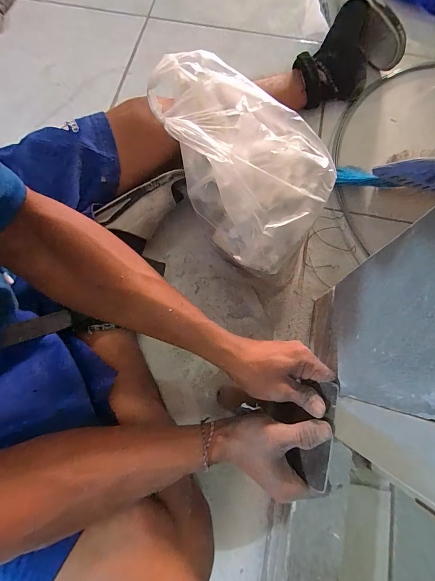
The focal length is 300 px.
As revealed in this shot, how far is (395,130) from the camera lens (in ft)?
1.77

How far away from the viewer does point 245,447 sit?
11.85 inches

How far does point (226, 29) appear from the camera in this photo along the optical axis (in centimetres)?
63.9

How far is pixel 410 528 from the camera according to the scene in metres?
0.40

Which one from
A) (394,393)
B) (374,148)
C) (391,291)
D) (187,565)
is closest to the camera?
(394,393)

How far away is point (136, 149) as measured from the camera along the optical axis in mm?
463

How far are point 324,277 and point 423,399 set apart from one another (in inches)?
12.87

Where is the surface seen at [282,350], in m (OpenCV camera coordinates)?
(0.068, 0.060, 0.307)

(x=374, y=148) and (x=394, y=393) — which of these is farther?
(x=374, y=148)

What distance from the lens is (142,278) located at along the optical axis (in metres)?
0.28

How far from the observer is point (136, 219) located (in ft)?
1.43

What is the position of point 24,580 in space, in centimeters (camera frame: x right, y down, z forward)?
(-17.4, 26.2, 29.8)

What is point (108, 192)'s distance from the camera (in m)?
0.44

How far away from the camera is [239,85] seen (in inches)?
14.69

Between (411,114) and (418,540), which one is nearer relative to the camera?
(418,540)

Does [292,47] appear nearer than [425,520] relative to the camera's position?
No

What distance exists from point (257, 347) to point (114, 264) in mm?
160

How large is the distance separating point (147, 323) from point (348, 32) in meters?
0.63

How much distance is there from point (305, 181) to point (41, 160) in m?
0.35

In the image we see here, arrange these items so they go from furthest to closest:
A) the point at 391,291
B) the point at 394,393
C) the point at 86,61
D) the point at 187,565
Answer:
the point at 86,61
the point at 187,565
the point at 391,291
the point at 394,393

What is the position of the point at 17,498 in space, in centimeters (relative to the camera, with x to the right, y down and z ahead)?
(-15.9, 16.5, 25.9)

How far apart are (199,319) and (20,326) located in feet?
0.72

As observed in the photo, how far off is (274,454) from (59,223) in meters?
0.28
